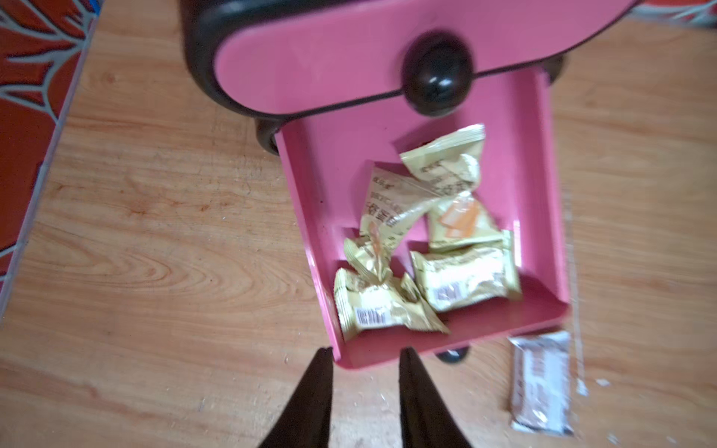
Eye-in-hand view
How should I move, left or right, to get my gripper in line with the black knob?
right
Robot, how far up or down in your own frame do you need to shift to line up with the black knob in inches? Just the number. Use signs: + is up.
3.5
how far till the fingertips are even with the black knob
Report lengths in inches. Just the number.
2.2
